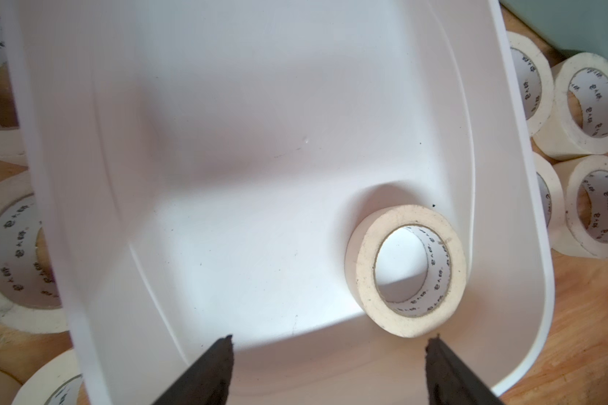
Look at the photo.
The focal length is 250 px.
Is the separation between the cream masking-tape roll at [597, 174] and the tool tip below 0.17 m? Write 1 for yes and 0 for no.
0
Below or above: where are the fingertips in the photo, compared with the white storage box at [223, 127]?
below
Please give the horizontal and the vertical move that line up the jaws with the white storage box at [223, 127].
left by 0.097 m; up by 0.049 m
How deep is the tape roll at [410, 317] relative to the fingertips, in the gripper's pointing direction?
0.097 m
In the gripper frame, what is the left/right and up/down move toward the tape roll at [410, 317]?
right by 0.078 m; down by 0.094 m
